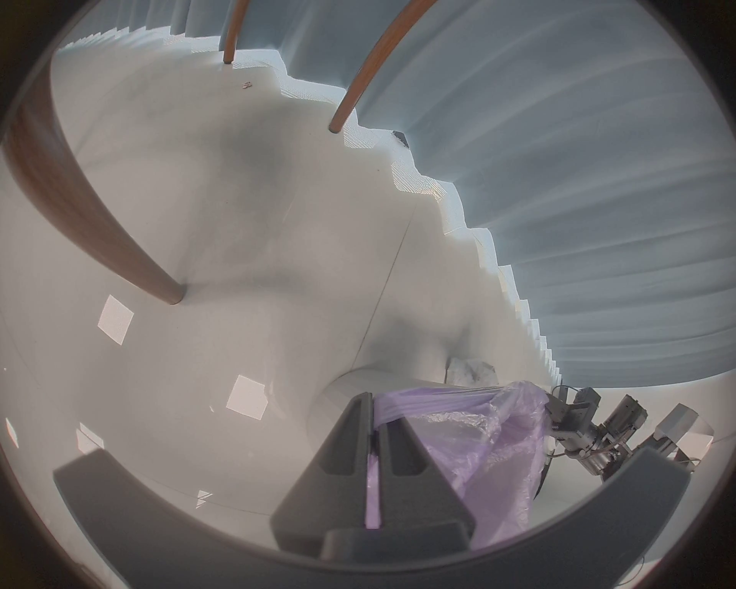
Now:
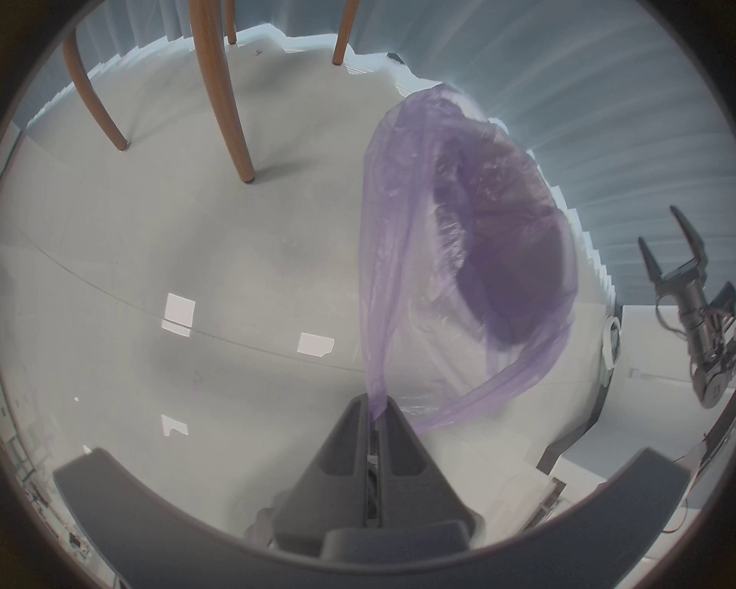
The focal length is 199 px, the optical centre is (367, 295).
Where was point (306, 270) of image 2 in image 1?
[240, 429]
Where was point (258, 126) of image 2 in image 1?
[204, 207]
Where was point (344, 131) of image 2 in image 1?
[315, 240]
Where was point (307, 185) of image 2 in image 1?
[250, 319]
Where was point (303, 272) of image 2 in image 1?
[237, 430]
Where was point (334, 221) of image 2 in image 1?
[279, 373]
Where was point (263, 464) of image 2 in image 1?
out of view
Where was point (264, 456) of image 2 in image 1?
out of view
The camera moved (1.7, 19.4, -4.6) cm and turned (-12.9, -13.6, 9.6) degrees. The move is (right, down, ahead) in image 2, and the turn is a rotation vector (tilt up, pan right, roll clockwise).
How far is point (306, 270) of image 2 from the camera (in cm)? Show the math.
Match in image 1: (240, 429)
Lens distortion: too large to triangulate
Estimated depth ≈ 33.0 cm
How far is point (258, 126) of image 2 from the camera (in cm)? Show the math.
Match in image 1: (204, 207)
Lens distortion: too large to triangulate
Estimated depth ≈ 28.9 cm
